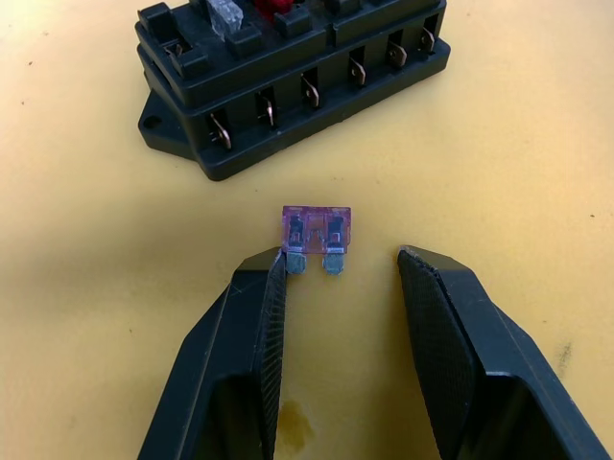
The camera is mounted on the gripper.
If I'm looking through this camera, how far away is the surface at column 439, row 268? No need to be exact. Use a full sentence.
The distance between the lens and the surface at column 439, row 268 is 8 centimetres.

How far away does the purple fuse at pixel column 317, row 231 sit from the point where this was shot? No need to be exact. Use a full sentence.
The purple fuse at pixel column 317, row 231 appears at a camera distance of 10 centimetres.

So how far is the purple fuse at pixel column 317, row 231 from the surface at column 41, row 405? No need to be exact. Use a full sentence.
Taking depth into account, the purple fuse at pixel column 317, row 231 and the surface at column 41, row 405 are 8 centimetres apart.

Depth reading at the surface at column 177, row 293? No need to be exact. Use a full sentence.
The surface at column 177, row 293 lies at roughly 10 centimetres from the camera.

